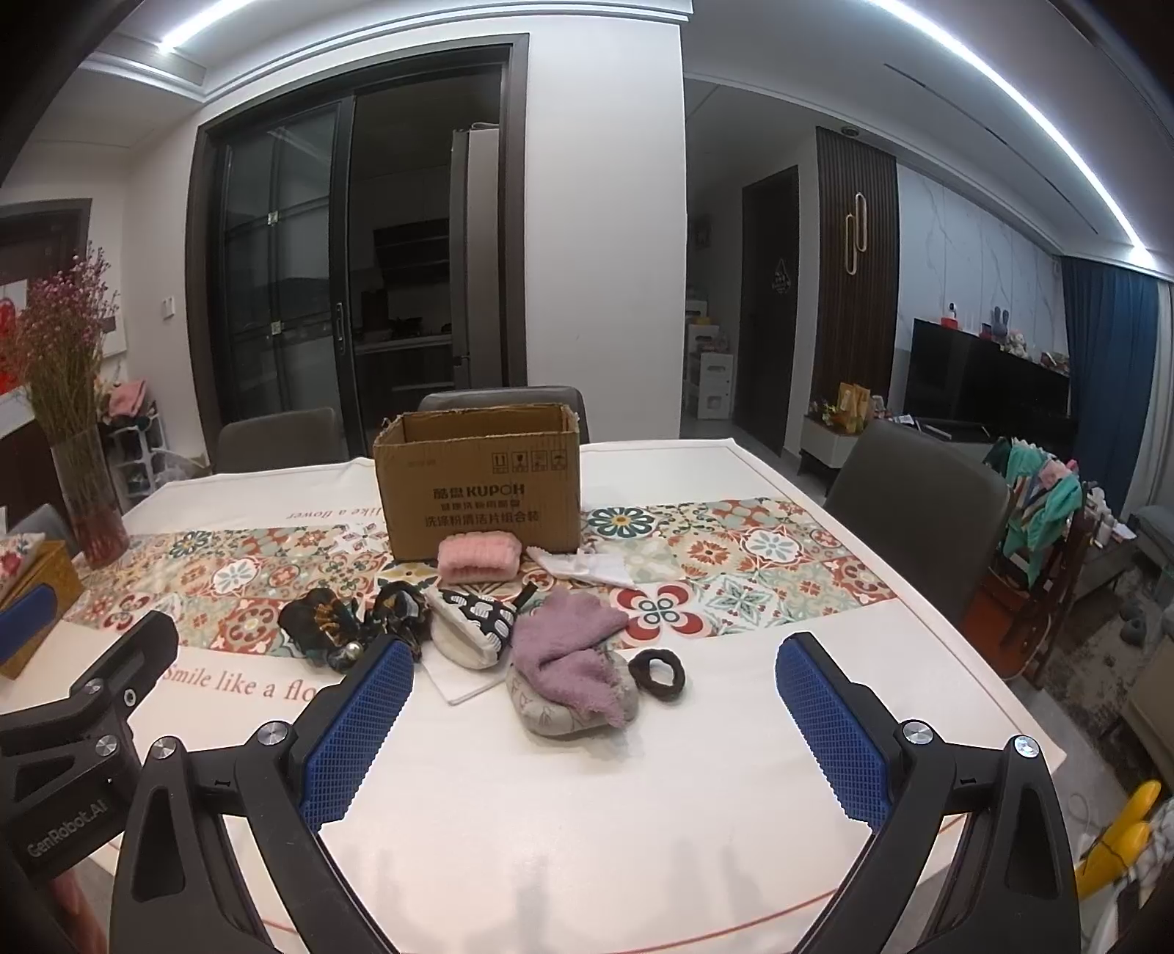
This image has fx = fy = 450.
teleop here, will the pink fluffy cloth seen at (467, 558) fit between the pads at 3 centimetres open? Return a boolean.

false

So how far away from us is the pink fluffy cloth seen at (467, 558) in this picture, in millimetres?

Somewhere near 474 millimetres.

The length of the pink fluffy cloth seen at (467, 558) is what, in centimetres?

It comes to about 9.0 centimetres.

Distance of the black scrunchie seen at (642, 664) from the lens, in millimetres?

Somewhere near 369 millimetres.

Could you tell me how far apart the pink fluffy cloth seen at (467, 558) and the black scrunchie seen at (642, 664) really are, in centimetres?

22.1 centimetres or so.

